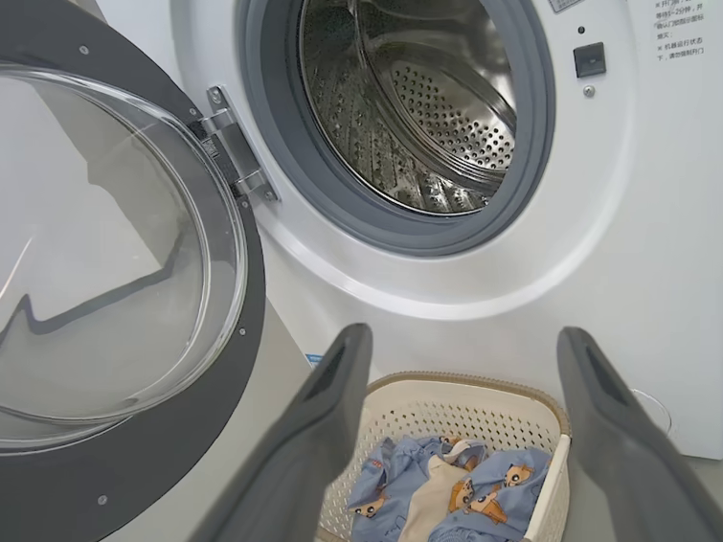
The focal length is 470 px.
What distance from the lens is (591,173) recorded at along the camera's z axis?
0.364 m

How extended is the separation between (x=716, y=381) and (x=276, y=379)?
749 mm

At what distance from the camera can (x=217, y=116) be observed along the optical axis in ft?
1.738

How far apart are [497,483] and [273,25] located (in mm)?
512

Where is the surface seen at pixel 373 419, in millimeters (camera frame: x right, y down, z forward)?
(16, 189, 611)

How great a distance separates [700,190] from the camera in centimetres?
30.7

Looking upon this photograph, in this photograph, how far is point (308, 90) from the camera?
560mm

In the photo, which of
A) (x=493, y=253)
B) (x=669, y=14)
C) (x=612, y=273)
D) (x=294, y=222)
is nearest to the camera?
(x=669, y=14)

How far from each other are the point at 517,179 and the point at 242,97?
1.001ft

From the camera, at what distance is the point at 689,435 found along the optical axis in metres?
0.445

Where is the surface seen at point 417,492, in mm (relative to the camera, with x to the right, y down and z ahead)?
(63, 250, 534)

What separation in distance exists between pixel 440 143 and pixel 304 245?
311 millimetres

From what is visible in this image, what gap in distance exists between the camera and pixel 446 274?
524mm

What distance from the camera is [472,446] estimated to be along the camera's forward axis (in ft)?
1.861

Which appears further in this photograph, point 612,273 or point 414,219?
point 414,219

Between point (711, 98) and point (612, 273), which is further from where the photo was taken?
point (612, 273)

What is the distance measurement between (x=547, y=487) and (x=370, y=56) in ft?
2.129

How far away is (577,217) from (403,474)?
0.373m

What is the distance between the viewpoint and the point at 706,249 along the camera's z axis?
32.9cm

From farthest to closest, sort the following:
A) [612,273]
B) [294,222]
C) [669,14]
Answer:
[294,222] > [612,273] > [669,14]

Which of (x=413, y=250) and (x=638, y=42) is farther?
(x=413, y=250)

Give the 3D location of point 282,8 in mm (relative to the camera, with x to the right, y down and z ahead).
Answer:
(-76, -256, 473)

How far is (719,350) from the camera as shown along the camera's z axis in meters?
0.369
